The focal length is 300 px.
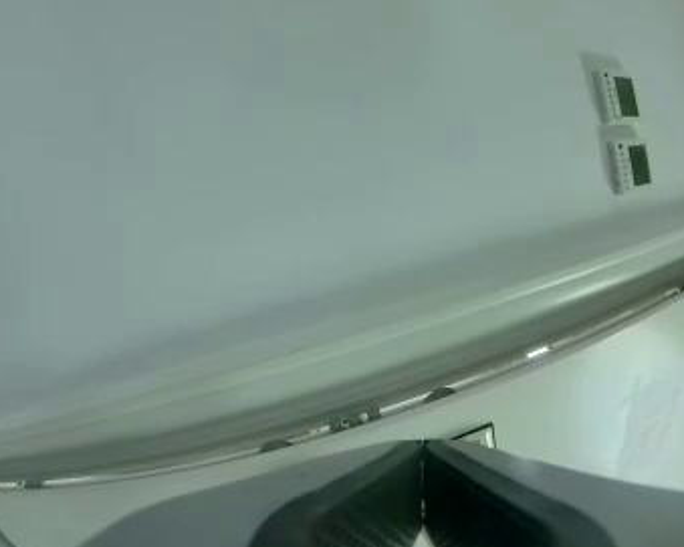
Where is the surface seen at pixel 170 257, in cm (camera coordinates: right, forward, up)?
(-19.8, 34.5, 1.9)

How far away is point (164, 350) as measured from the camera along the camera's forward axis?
1.171 feet

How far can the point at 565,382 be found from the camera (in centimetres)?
33.8

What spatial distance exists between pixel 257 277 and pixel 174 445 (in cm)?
25.1

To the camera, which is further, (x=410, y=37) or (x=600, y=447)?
(x=600, y=447)

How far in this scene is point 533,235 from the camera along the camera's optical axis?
1.143 feet

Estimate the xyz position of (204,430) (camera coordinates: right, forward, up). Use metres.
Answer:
(-0.181, 0.359, -0.194)

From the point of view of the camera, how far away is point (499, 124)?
33.0 centimetres

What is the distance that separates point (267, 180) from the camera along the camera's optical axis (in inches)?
13.26

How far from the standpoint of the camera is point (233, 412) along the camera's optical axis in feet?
1.168

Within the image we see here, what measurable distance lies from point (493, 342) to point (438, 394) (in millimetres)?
99

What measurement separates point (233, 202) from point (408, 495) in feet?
1.074

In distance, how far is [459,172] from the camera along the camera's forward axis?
33.9 centimetres

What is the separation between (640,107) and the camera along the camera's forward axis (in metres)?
0.320

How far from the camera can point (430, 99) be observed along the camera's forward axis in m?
0.327

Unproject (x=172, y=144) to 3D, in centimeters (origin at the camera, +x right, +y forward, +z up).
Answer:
(-19.7, 32.9, 14.5)

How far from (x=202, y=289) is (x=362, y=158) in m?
0.233

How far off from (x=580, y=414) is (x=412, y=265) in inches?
14.23

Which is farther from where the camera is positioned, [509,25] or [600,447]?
[600,447]

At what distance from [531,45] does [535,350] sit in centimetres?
43.1
